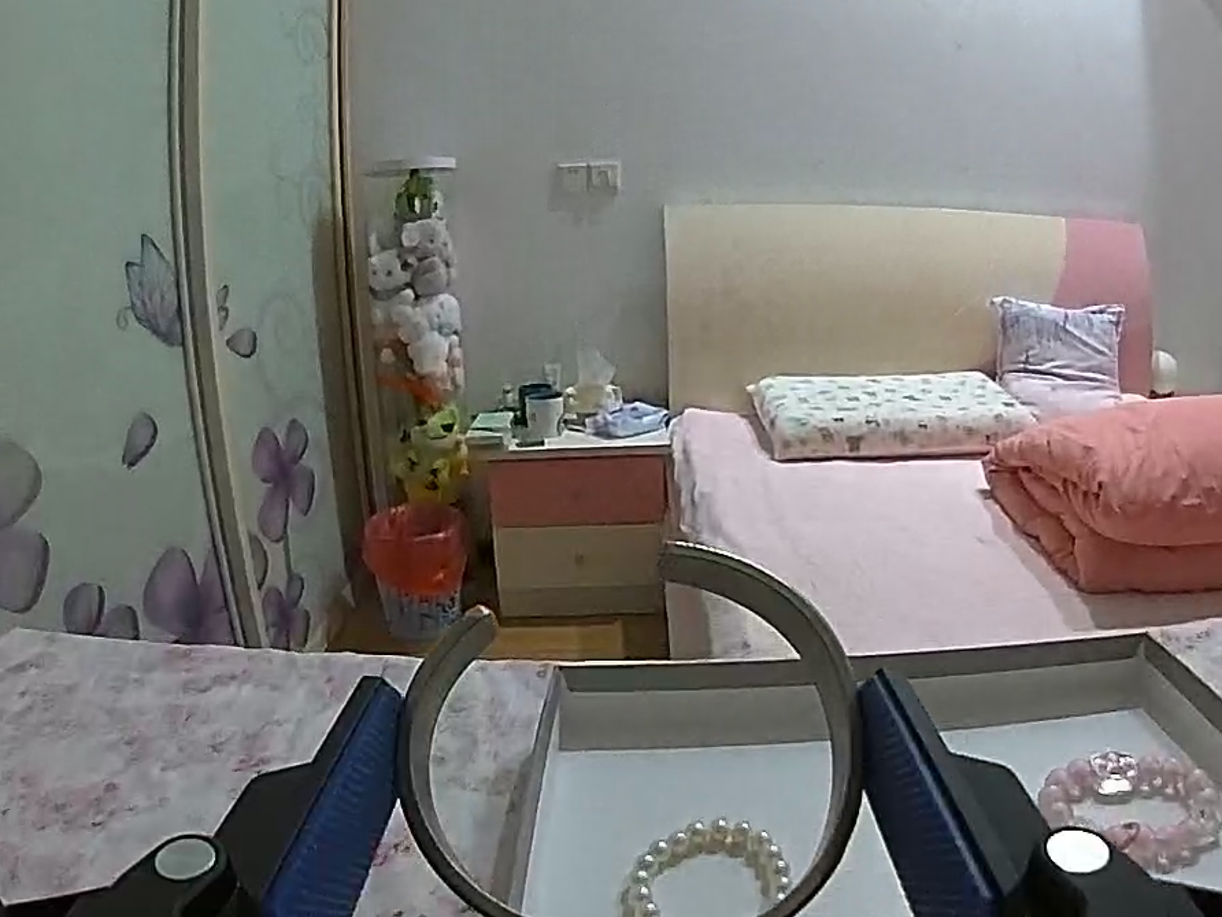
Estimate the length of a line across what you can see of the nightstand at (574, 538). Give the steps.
Actual size ≈ 47.1 cm
Opposite edges: (570, 432), (577, 614)
Size in pixels = √((577 − 570)² + (614 − 432)²) = 182 px
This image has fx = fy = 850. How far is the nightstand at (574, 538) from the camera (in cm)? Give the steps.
Distance = focal length × actual size ÷ size in pixels = 850 × 47.1 ÷ 182 = 220.0 cm
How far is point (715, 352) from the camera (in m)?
2.25
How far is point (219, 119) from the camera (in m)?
1.45
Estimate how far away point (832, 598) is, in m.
1.24
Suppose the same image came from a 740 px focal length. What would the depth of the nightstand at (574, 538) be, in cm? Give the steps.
Distance = focal length × actual size ÷ size in pixels = 740 × 47.1 ÷ 182 = 191.5 cm
